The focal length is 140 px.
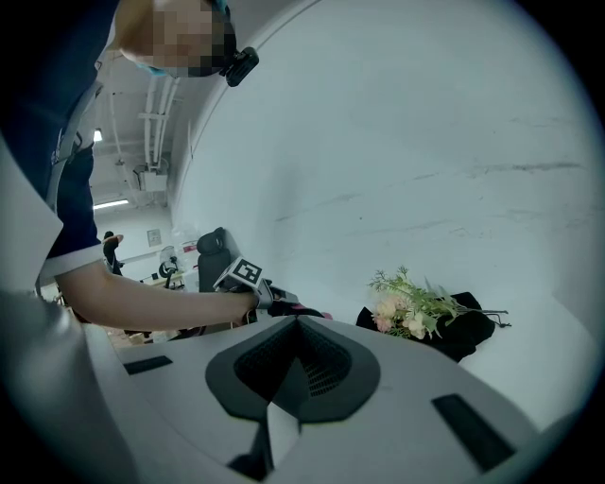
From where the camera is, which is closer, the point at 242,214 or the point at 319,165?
the point at 319,165

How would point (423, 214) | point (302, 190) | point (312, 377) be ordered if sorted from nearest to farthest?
point (312, 377)
point (423, 214)
point (302, 190)

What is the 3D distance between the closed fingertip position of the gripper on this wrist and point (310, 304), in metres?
0.465

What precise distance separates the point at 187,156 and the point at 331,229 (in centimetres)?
209.3

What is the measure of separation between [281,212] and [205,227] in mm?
1019

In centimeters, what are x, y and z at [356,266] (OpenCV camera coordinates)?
(16.1, 5.9, 39.1)

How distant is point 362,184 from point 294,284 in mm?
433

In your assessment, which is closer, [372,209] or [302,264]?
[372,209]

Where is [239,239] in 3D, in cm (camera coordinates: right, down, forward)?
(-35.0, -3.3, 78.5)

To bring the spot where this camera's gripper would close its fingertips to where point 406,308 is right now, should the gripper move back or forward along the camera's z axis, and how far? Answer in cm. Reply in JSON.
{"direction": "forward", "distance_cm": 10.6}

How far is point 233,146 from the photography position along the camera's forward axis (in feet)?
2.216

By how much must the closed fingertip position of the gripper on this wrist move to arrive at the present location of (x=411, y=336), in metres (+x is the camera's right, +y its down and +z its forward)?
(0.215, 0.117, 0.094)

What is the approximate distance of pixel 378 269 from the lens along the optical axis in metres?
0.353

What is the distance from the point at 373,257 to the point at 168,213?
16.713ft

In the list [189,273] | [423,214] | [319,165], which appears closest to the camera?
[423,214]

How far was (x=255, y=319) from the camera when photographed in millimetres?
242

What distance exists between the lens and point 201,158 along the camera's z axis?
40.81 inches

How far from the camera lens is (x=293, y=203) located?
0.493 metres

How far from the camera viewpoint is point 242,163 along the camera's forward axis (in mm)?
646

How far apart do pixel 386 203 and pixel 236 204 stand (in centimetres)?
71.9

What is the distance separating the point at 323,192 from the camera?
1.352 ft

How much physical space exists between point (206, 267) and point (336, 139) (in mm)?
1079

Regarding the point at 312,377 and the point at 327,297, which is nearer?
the point at 312,377

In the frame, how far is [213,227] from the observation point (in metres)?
1.044

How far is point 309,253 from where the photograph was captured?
19.31 inches

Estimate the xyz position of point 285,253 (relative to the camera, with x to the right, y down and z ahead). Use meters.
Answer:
(-0.058, 0.034, 0.564)

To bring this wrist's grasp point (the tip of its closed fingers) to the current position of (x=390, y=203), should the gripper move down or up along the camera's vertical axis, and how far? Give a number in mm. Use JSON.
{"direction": "up", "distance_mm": 154}
